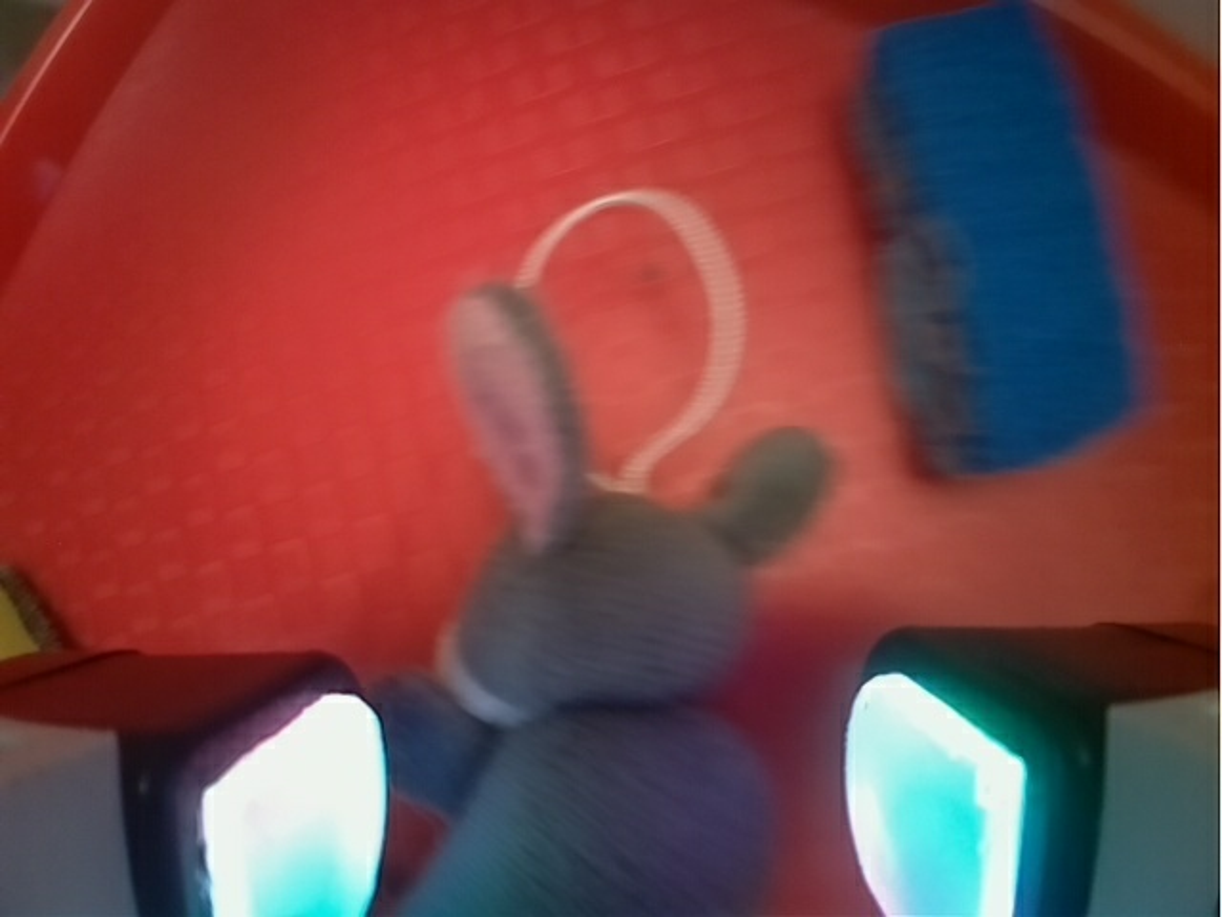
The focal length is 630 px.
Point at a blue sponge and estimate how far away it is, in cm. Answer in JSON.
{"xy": [999, 285], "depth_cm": 8.2}
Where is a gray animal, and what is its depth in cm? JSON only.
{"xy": [600, 797], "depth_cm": 6.1}
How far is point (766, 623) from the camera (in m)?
0.100
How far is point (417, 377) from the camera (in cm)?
11.0
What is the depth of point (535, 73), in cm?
11.2
